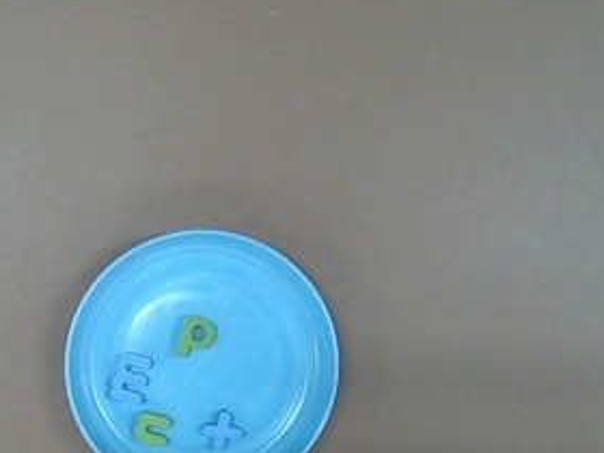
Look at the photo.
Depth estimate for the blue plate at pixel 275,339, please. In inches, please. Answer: 24.8 in.
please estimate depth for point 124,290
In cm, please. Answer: 60.5 cm.
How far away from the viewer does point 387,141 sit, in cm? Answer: 65.9 cm.
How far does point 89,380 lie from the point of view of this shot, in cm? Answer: 59.4 cm.
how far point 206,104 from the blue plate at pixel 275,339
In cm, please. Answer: 18.3 cm.
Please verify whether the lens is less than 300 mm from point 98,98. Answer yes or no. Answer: No.
